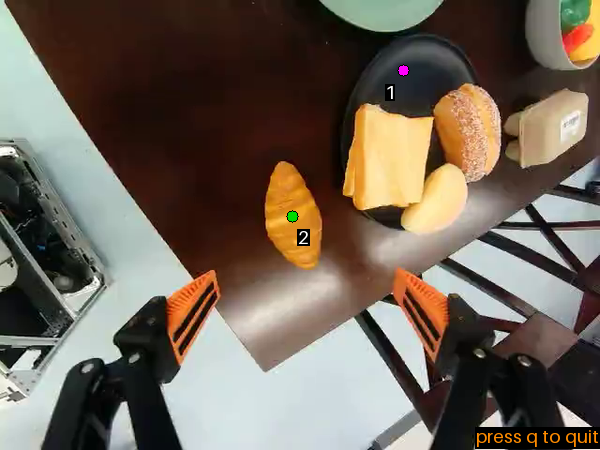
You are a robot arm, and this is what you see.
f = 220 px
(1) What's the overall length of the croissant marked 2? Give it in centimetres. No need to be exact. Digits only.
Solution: 12
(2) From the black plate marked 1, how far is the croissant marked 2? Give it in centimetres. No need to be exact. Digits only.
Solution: 24
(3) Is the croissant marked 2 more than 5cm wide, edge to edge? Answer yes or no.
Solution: yes
